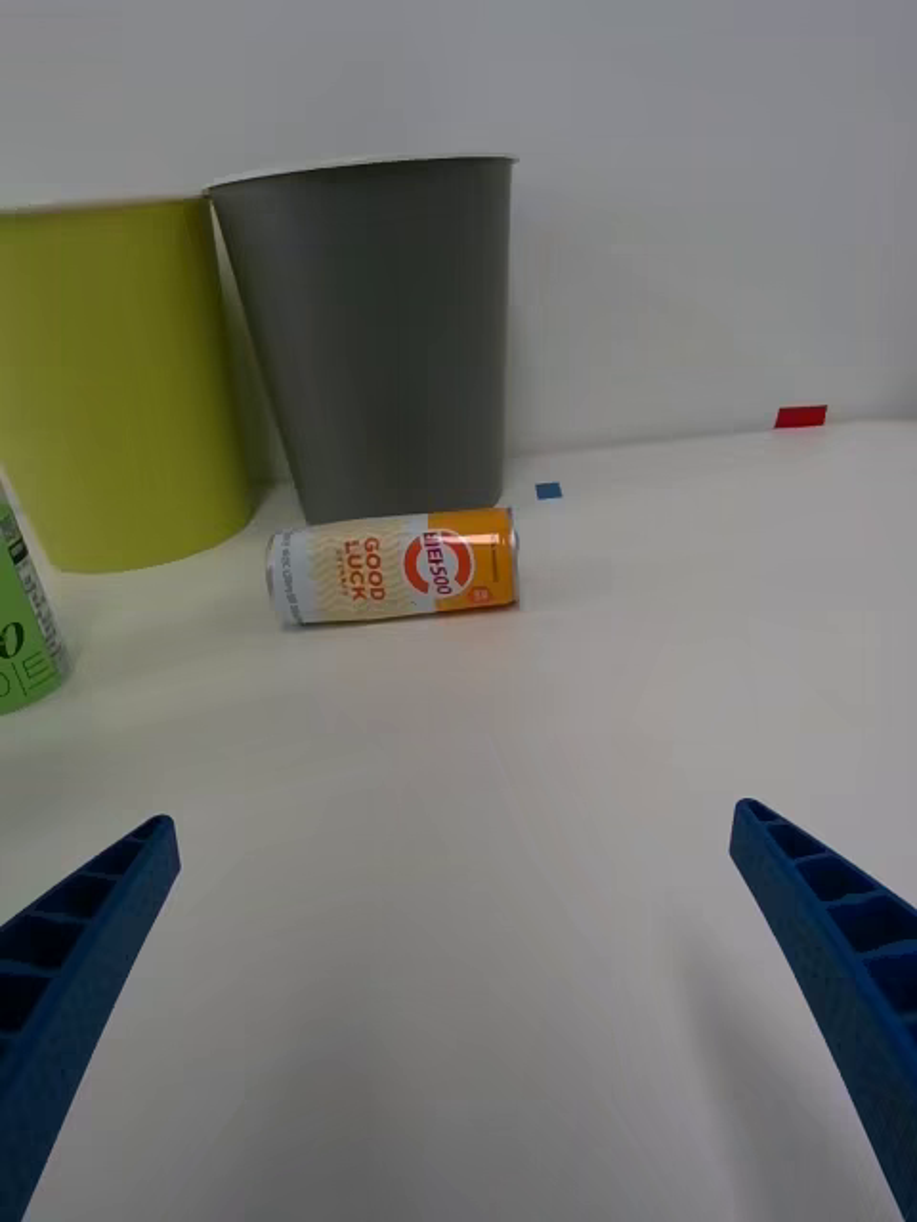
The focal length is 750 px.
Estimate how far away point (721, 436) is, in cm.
67.2
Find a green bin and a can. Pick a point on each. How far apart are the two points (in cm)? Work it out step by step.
Green bin: at (113, 382), depth ≈ 47.0 cm
Can: at (390, 566), depth ≈ 39.2 cm
Gap across the image ≈ 21.8 cm
Depth gap = 47.0 - 39.2 = 7.8 cm
Distance = √(gap across the image² + depth gap²) = √(21.8² + 7.8²) = 23.2 cm
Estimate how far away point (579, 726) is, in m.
0.314
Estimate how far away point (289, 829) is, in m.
0.276
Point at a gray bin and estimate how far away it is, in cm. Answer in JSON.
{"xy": [371, 323], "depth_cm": 45.7}
